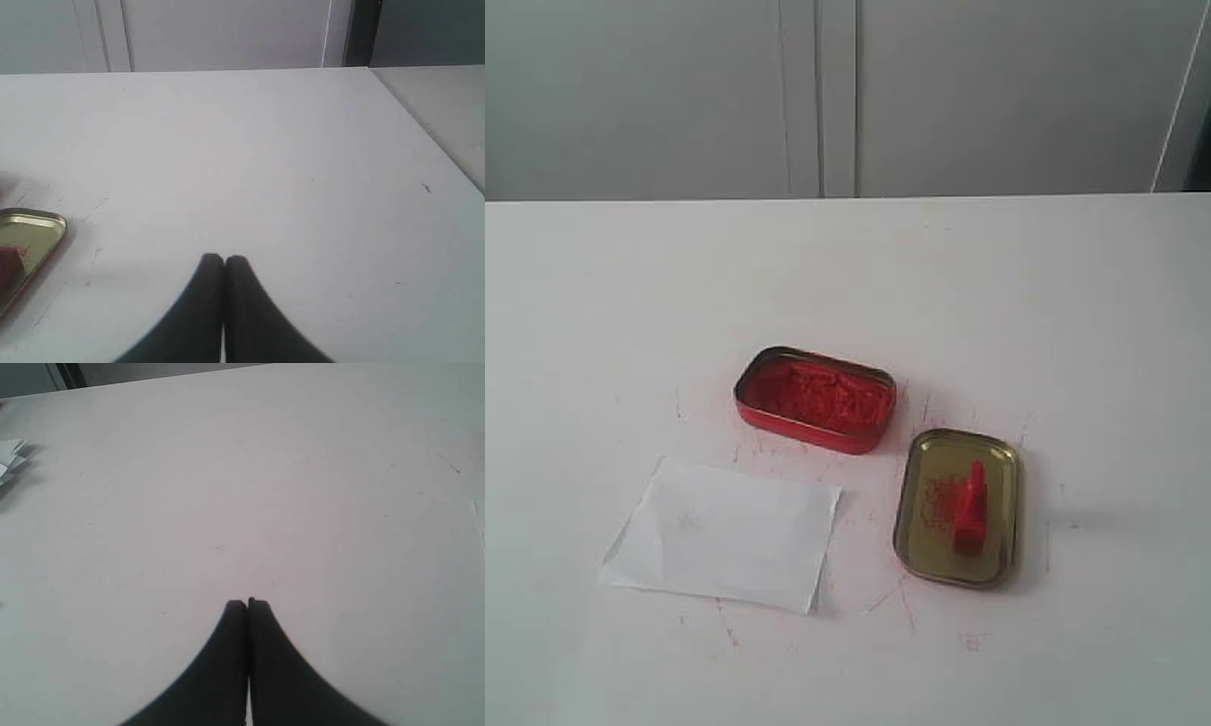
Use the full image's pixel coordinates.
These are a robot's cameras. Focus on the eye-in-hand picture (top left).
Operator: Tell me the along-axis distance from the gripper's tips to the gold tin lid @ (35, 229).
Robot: 23.8 centimeters
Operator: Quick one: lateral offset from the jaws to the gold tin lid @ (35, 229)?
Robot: 17.5 centimeters to the left
